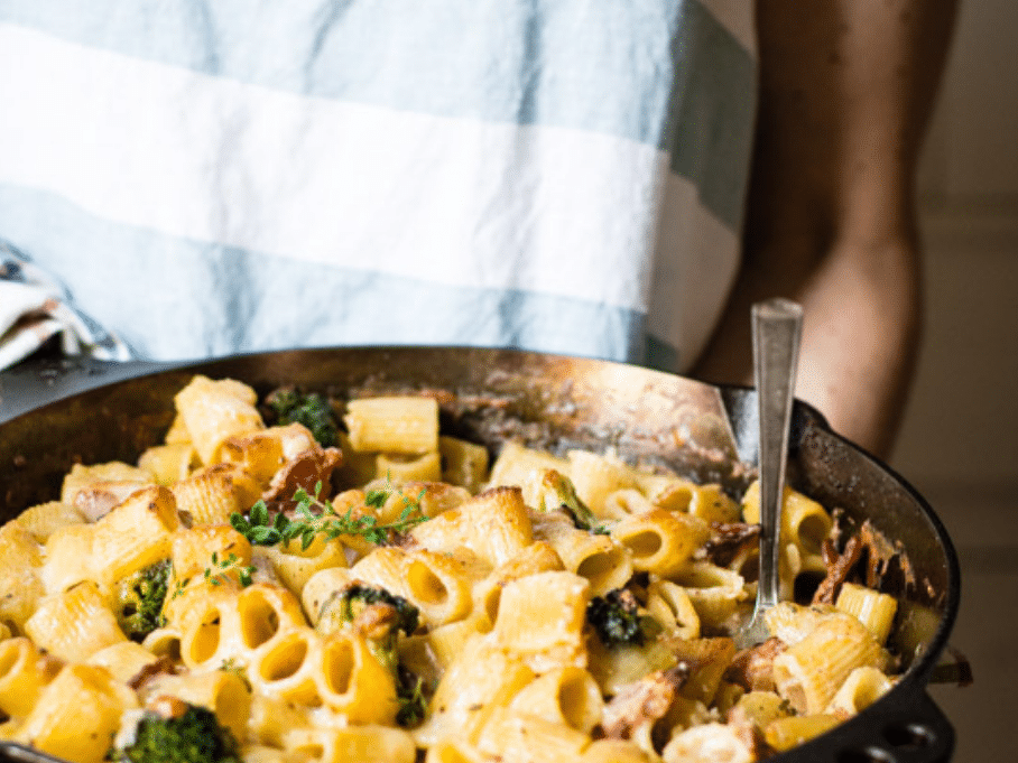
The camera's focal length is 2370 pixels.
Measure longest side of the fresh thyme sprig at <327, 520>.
63 millimeters
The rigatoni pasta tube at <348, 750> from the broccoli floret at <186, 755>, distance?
46 millimeters
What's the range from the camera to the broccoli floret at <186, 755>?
636 millimeters
